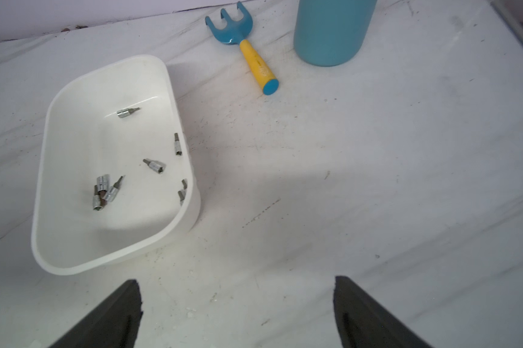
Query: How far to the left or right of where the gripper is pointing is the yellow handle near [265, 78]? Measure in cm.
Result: Right 4 centimeters.
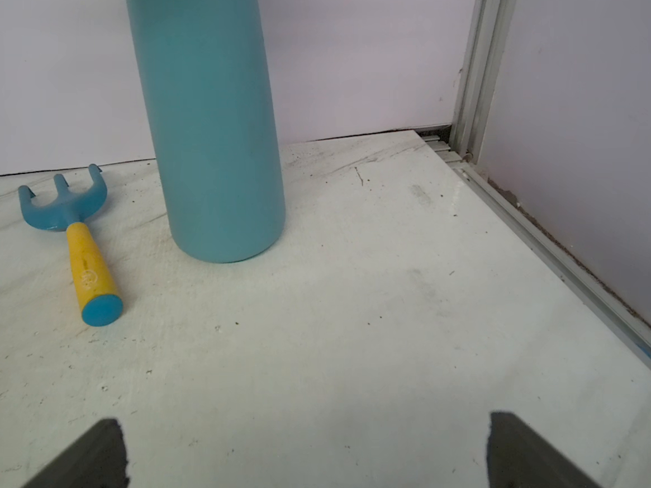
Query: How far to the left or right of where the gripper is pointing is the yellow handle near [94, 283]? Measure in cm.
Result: Left 15 centimeters.
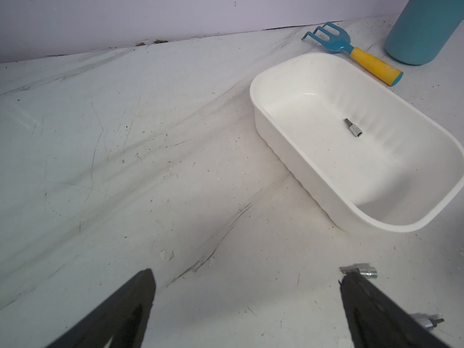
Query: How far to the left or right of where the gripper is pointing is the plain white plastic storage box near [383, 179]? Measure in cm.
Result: Right 18 centimeters.
